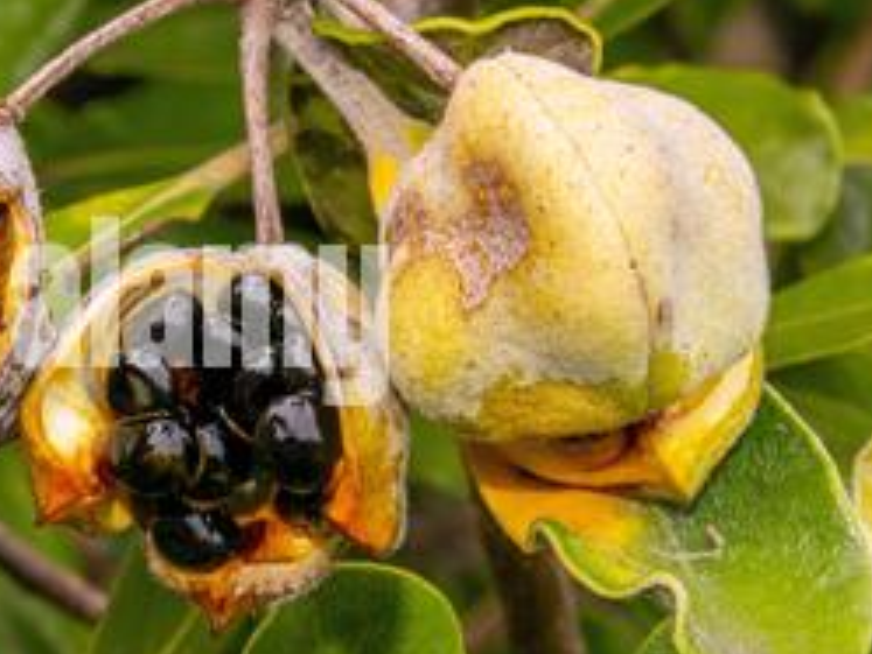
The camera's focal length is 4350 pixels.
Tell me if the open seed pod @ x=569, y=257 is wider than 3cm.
No.
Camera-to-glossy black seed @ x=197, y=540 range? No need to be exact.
21cm.
